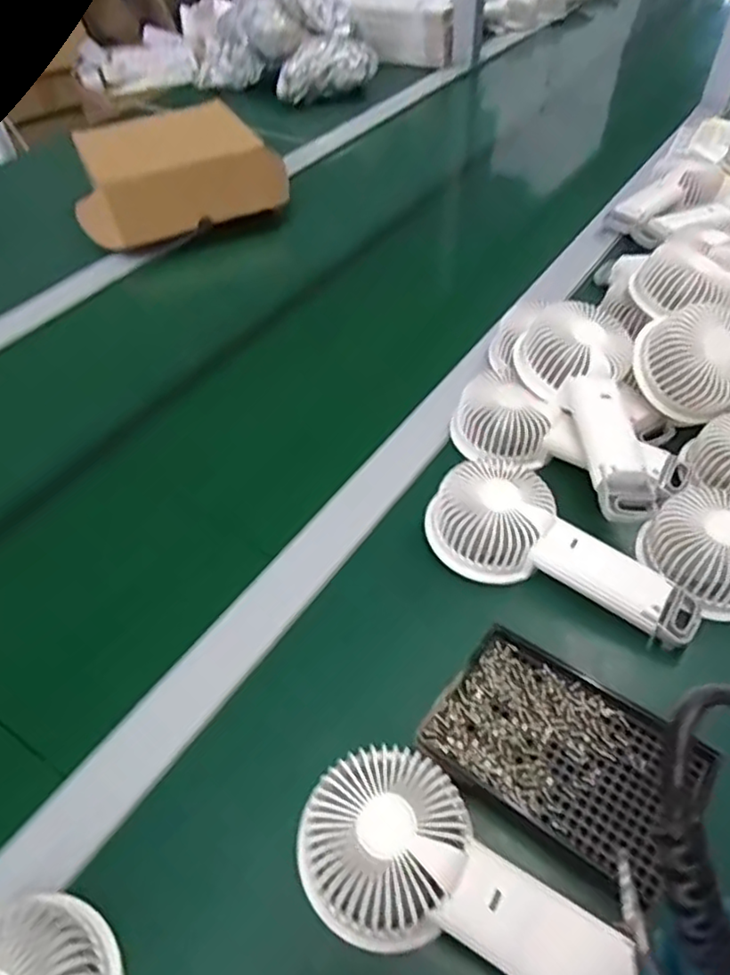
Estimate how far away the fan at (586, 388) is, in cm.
47.4
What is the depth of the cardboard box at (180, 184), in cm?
77.1
